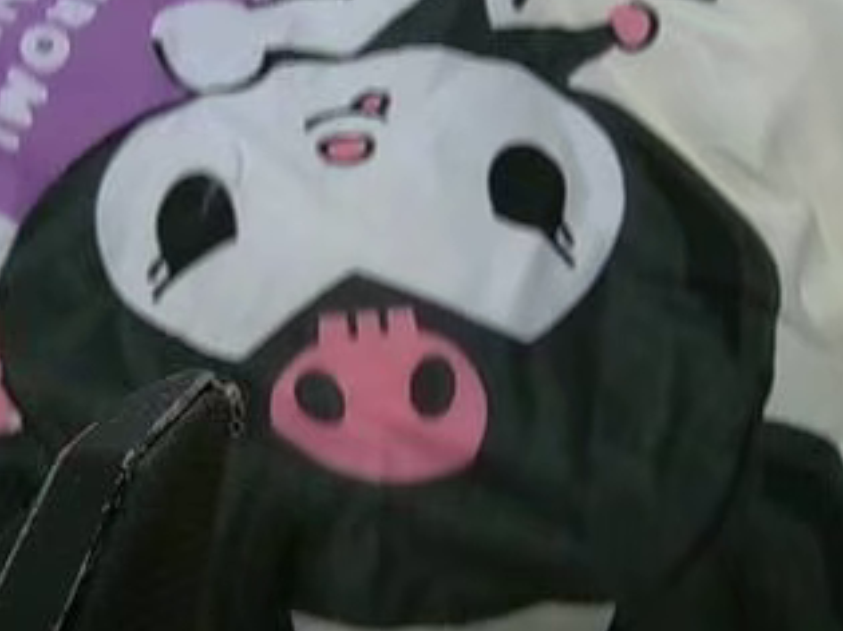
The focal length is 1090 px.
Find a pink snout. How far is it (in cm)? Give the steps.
Pixel: (386, 402)
Endpoints: (312, 348), (470, 462)
Apparent span = √((470 - 312)² + (462 - 348)²) = 195 px
True span ≈ 3.5 cm
Distance = focal length · true span / apparent span = 1090 · 3.5 / 195 = 19.6 cm
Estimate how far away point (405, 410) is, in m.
0.197
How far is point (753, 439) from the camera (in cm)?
21.3
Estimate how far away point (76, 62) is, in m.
0.226
